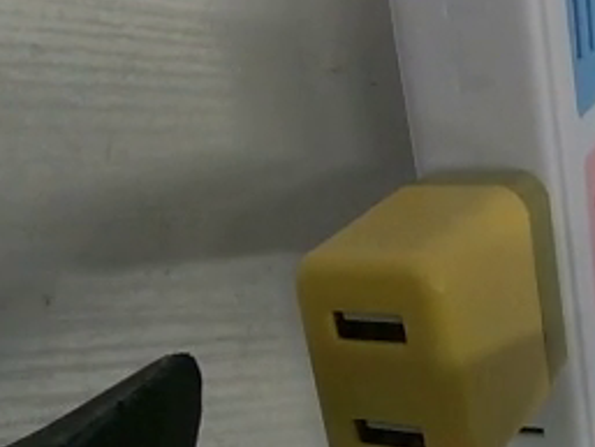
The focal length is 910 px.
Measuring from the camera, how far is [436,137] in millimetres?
158

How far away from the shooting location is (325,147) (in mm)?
203

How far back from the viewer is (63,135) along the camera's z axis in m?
0.176

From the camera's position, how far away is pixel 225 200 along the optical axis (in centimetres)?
19.3

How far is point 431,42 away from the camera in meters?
0.153

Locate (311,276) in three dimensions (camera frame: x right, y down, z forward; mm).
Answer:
(2, 7, 130)

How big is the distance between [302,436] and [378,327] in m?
0.092

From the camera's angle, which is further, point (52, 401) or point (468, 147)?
point (52, 401)

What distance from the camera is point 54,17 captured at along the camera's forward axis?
0.171 m

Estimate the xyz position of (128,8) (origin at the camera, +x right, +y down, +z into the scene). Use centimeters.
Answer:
(-3.1, -4.0, 17.7)

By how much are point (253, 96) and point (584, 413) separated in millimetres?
93

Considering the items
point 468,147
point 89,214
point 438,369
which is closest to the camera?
point 438,369

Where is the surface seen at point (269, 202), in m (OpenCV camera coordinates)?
(-0.005, -0.005, 0.198)

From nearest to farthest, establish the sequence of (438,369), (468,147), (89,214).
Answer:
(438,369) < (468,147) < (89,214)

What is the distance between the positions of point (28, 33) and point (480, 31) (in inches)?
3.13

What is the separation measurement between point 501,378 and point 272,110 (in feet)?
0.273

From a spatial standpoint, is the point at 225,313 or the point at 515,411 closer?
the point at 515,411

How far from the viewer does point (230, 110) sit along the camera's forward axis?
0.191 metres

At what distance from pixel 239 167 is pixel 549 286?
0.072 m

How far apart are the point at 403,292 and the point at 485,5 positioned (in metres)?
0.055

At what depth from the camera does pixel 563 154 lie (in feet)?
0.498

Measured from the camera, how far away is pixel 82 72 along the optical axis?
175 mm

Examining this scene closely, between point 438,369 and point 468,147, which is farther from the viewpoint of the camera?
point 468,147
